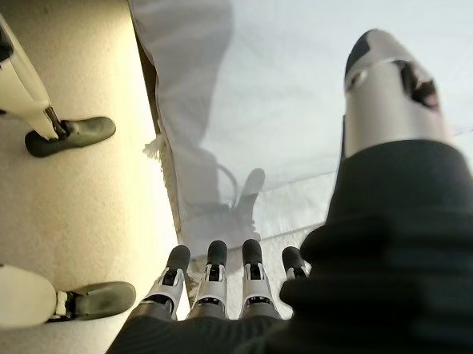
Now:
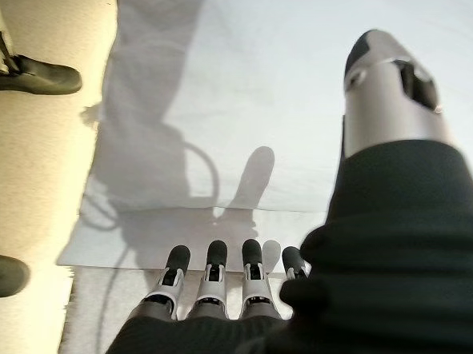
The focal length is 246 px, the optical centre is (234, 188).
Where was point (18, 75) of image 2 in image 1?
[67, 137]
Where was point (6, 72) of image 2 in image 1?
[57, 137]
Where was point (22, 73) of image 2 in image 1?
[69, 134]
